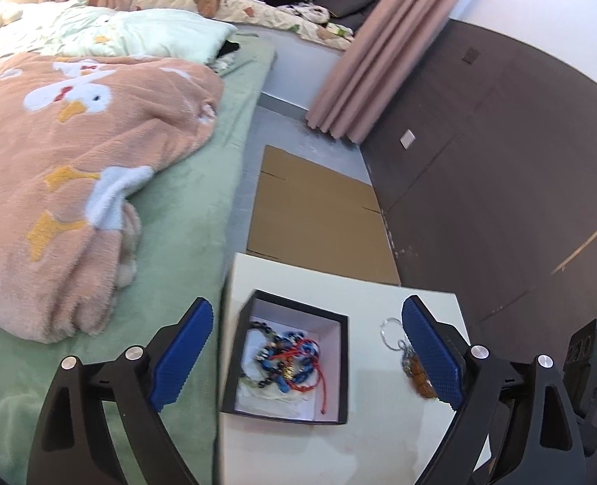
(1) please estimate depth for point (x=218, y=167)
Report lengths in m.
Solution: 0.414
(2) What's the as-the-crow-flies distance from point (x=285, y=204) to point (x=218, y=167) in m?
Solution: 0.701
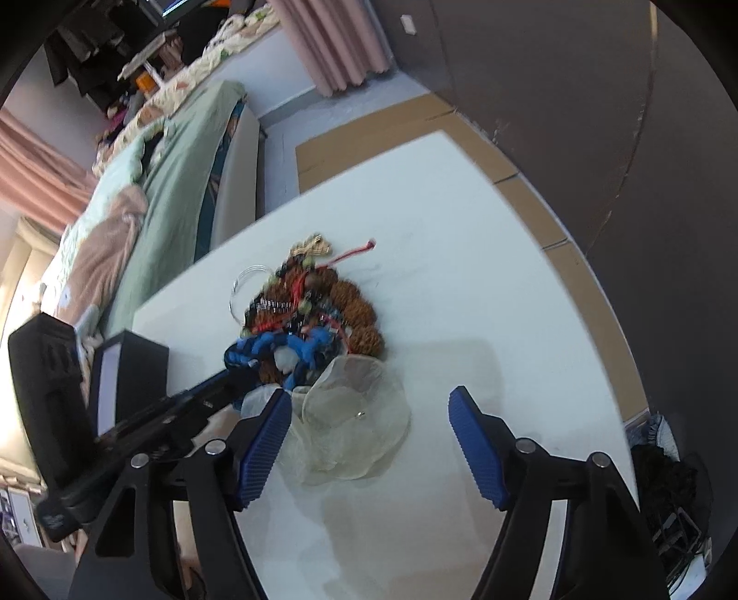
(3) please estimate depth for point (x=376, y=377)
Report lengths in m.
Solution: 0.154
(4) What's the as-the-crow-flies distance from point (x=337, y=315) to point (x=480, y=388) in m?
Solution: 0.093
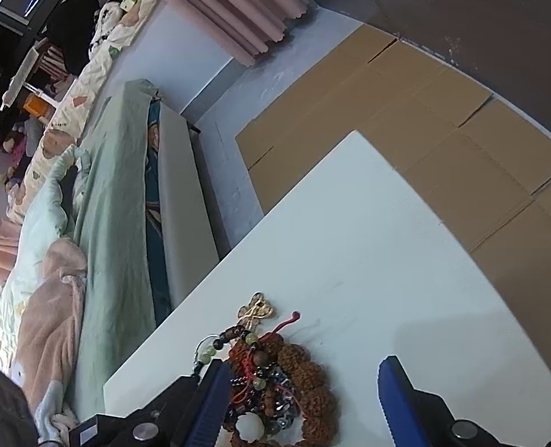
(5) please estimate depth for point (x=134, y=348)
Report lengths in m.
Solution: 0.509
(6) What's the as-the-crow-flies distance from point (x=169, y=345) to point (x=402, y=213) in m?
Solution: 0.258
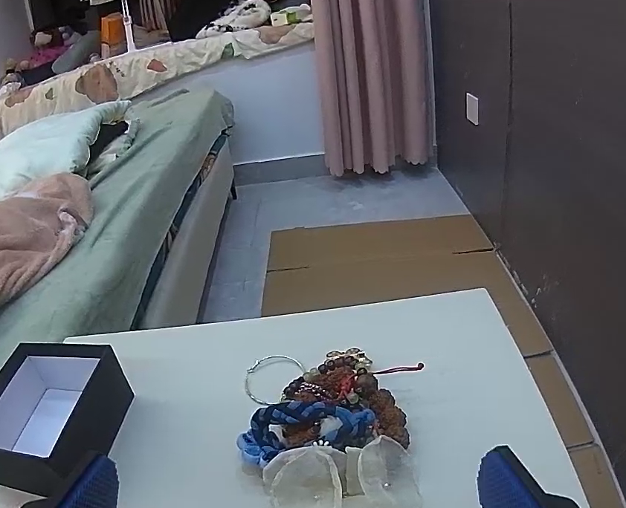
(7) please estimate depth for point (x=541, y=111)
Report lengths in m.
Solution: 0.908
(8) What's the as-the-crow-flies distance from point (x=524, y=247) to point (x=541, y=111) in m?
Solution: 0.363
